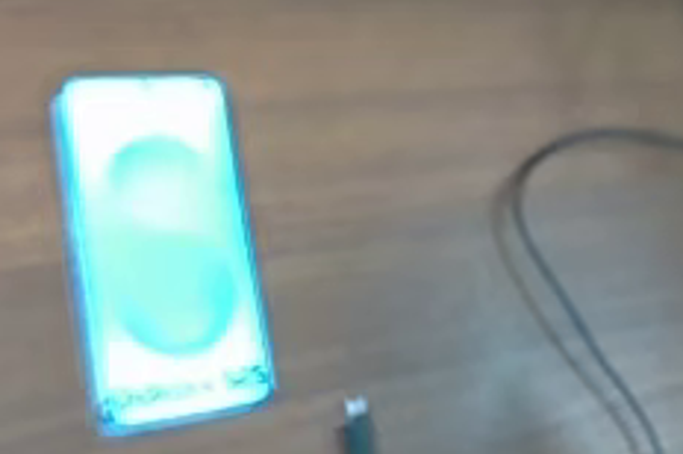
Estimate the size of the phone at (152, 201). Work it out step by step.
Actual span ≈ 14.8 cm
Opposite edges: (132, 74), (187, 421)
Span in pixels = √((187 - 132)² + (421 - 74)²) = 351 px
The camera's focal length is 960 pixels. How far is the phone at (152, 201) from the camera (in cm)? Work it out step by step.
Distance from the camera = focal length · actual span / span in pixels = 960 · 14.8 / 351 = 40.5 cm
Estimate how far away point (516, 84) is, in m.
0.521
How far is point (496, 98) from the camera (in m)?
0.512
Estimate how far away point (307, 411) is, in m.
0.424
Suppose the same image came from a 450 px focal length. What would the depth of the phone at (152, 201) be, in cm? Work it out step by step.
Distance from the camera = focal length · actual span / span in pixels = 450 · 14.8 / 351 = 19.0 cm
